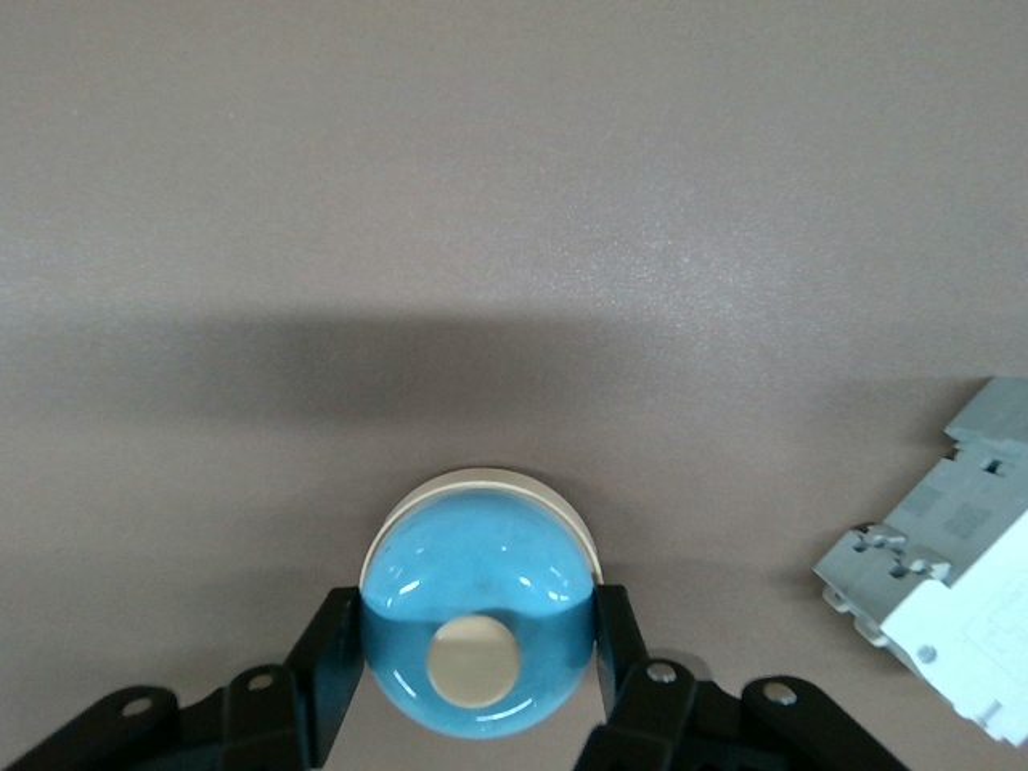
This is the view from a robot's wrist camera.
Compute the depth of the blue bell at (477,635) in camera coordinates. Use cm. roughly 12.8 cm
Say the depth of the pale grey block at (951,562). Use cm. roughly 13.7 cm
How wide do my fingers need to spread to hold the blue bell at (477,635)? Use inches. roughly 2.1 in
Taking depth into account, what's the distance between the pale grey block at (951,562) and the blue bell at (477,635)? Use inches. roughly 4.2 in
